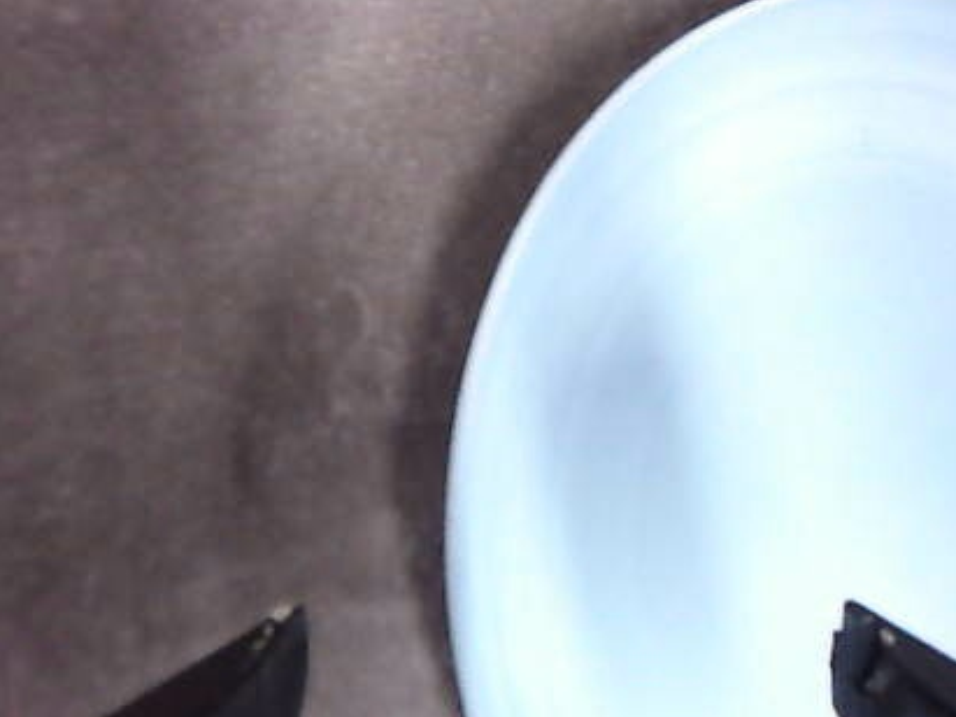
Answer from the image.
Seen from the hand camera, aiming at the plate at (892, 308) calls for a shift up.
The arm's lateral step to align the jaws with the plate is 6.5cm right.
The forward offset of the plate from the gripper's fingertips along the tool axis is 9.6cm.
